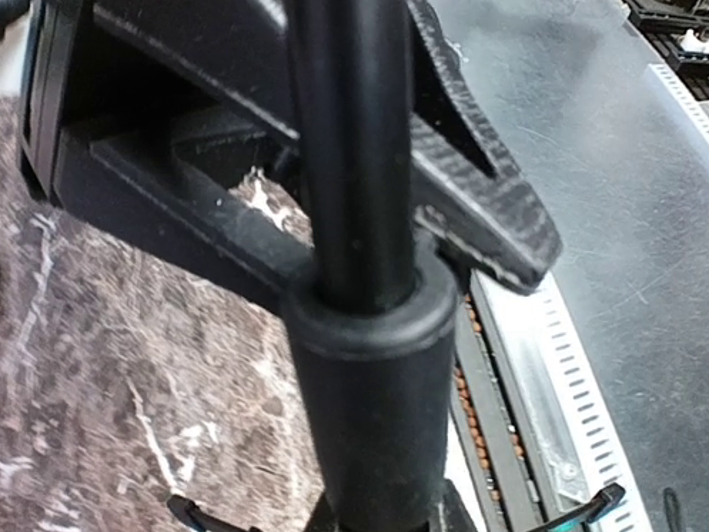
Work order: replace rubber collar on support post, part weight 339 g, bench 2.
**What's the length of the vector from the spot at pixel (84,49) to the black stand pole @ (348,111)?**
roughly 0.057 meters

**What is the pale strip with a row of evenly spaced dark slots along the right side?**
A slotted metal strip

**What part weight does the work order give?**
339 g

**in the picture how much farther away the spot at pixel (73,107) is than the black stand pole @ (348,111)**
roughly 0.035 meters

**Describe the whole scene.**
A black pole and a thick collar fill the middle of the close-up view, with chunky black gripper-like parts around them. A brown, white-veined surface lies on the left, and a scuffed grey surface bordered by a slotted strip is on the right. Two thin dark tips with a bit of teal poke in at the bottom.

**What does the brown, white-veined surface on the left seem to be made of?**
It looks like marble or a marble-patterned material.

